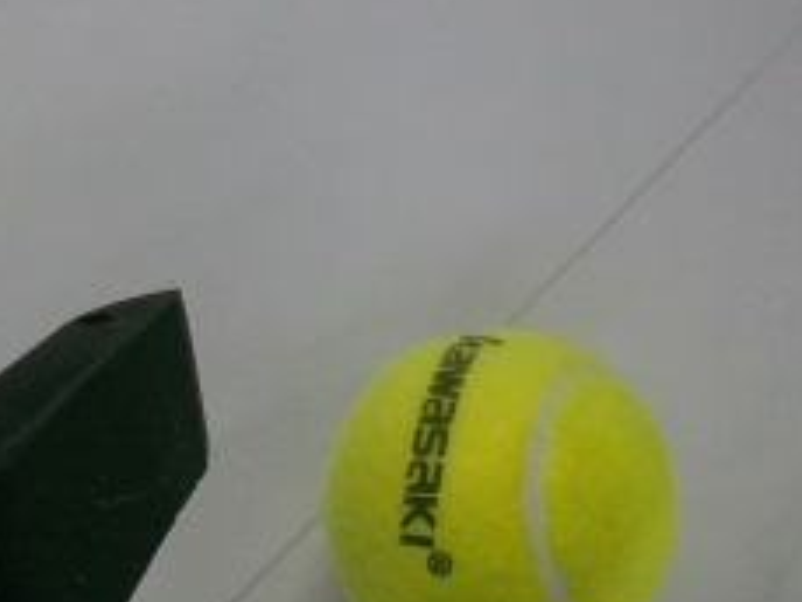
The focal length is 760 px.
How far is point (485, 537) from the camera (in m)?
0.117
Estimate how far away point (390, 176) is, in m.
0.207
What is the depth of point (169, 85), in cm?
20.4
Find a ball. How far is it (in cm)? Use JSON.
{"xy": [499, 505], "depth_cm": 11.7}
